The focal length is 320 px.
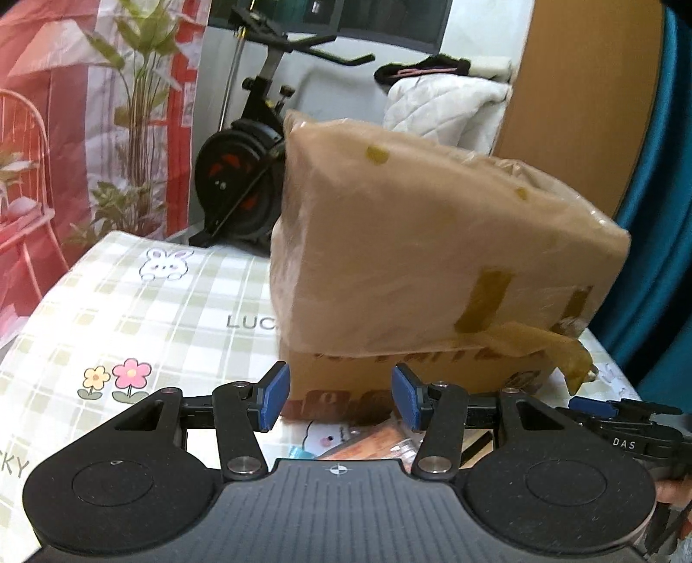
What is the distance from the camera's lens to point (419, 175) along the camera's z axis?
143 millimetres

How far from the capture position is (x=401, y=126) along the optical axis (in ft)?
2.488

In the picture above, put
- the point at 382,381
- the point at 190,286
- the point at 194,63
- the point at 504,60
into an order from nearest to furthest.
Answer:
the point at 382,381
the point at 190,286
the point at 504,60
the point at 194,63

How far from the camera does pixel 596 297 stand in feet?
0.748

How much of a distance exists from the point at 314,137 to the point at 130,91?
84.3 cm

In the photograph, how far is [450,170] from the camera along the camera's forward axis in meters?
0.145

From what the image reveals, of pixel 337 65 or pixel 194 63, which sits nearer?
pixel 194 63

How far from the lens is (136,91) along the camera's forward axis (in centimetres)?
61.3

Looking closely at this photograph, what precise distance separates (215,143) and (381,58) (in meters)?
0.752

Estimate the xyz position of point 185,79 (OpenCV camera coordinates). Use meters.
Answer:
(-0.466, -0.640, 0.740)

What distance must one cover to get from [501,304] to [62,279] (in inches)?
19.98

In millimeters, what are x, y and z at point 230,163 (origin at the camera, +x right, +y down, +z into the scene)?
(-430, -504, 1162)

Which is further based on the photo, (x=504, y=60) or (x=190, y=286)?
(x=504, y=60)

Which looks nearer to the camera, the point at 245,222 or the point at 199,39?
the point at 199,39

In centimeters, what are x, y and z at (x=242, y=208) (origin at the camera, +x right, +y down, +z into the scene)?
(-40.1, -34.3, 126.8)

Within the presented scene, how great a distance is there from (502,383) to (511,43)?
120.3cm

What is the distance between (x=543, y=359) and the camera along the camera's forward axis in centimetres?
26.5

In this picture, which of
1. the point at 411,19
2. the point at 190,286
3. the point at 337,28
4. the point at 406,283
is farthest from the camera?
the point at 337,28

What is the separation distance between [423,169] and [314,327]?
0.109m

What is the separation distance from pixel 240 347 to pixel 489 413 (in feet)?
0.902

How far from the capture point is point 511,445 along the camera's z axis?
0.060 meters

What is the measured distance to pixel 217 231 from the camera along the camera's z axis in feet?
4.476

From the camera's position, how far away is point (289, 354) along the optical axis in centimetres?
20.7
